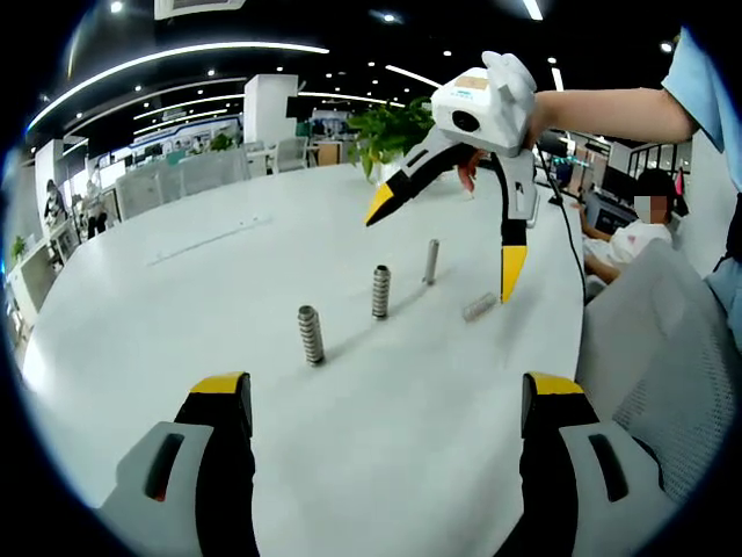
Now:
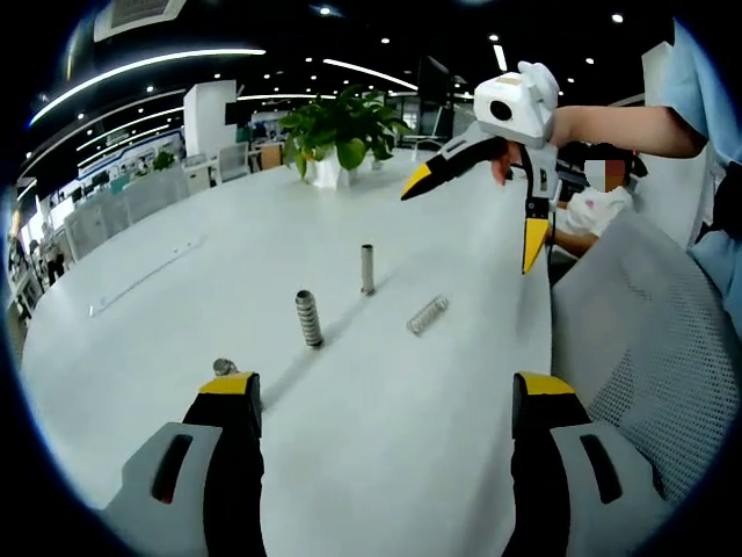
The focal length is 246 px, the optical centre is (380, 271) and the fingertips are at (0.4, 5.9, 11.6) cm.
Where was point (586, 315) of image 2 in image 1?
[610, 335]
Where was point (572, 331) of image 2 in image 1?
[597, 350]
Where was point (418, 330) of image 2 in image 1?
[470, 318]
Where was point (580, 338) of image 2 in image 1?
[604, 356]
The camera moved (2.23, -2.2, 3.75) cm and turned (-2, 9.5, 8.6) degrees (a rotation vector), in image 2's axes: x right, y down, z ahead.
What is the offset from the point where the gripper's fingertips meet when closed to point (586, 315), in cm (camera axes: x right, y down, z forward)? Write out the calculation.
In image 1: (610, 335)
Lens distortion: too large to triangulate
Depth by eye ~ 19.3 cm
Right of the camera ~ 22.1 cm
Down from the camera ~ 4.7 cm
Offset = (right, down, depth) - fingertips = (22.1, 4.7, 19.3) - (0.4, 5.9, 11.6) = (21.7, -1.2, 7.7) cm
Would closing now pinch that exact spot? no
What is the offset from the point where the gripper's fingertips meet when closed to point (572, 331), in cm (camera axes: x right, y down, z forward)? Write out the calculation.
In image 1: (597, 350)
Lens distortion: too large to triangulate
Depth by eye ~ 20.2 cm
Right of the camera ~ 20.8 cm
Down from the camera ~ 6.5 cm
Offset = (right, down, depth) - fingertips = (20.8, 6.5, 20.2) - (0.4, 5.9, 11.6) = (20.4, 0.6, 8.6) cm
Would closing now pinch that exact spot? no
